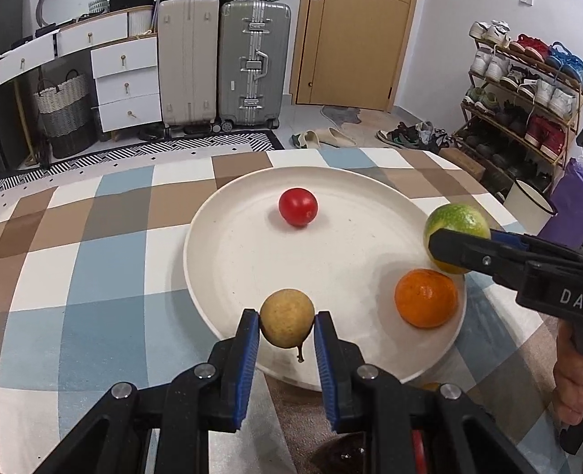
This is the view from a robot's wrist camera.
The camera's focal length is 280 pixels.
- real distance point (176, 240) to the table stand suitcases seen at (222, 60) (inches): 61.0
- relative depth the table stand suitcases seen at (222, 60) wrt the red tomato seen at (298, 207) (inches): 43.4
- the door seen at (356, 33) depth from viewpoint (inches): 79.4
- the wide white plate seen at (240, 253) observed depth (inches): 8.8
- measured depth of the green-yellow fruit seen at (455, 224) (inches): 6.1
- direct distance the door seen at (356, 33)–the wide white plate seen at (240, 253) (inches): 106.7
